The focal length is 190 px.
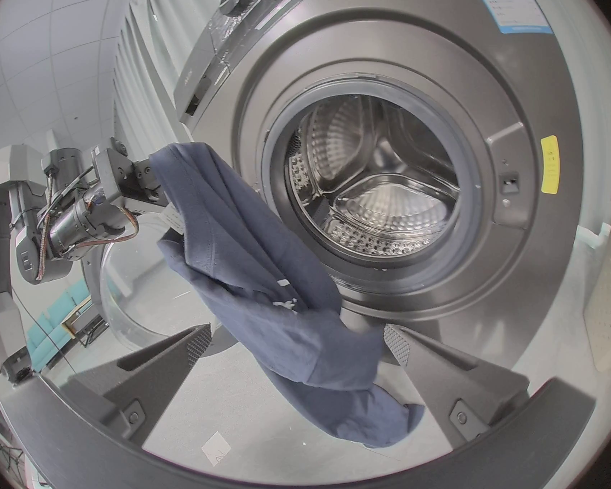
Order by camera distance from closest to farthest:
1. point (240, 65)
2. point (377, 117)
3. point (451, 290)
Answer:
point (240, 65), point (451, 290), point (377, 117)

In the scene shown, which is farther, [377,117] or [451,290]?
[377,117]

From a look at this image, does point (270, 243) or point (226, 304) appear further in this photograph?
point (270, 243)

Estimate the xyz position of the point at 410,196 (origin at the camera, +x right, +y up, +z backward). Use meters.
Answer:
(0.292, 0.129, -0.469)

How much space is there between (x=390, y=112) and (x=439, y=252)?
339 mm

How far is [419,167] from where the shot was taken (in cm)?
40.1

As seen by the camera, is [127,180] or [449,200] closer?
[127,180]

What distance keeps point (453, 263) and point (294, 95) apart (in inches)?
11.59

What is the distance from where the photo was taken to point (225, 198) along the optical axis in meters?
0.171

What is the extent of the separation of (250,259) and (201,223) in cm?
5.4

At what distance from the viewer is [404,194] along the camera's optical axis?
477 millimetres

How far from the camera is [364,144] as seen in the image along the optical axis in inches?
17.19

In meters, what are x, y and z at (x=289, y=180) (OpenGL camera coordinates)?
(-0.032, 0.133, -0.371)

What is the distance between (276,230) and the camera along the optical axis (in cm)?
20.9

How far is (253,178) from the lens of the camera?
0.331m

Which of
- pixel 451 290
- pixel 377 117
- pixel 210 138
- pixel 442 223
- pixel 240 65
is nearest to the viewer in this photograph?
pixel 240 65

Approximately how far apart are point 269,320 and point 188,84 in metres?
0.426

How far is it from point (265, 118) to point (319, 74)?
0.107 metres

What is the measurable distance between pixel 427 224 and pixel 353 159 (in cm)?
27.8

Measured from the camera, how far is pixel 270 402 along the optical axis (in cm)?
47.0

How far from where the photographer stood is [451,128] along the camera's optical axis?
0.428ft

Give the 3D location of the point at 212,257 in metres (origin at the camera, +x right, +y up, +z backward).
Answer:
(-0.076, -0.011, -0.143)

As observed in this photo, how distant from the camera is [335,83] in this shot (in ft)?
0.521
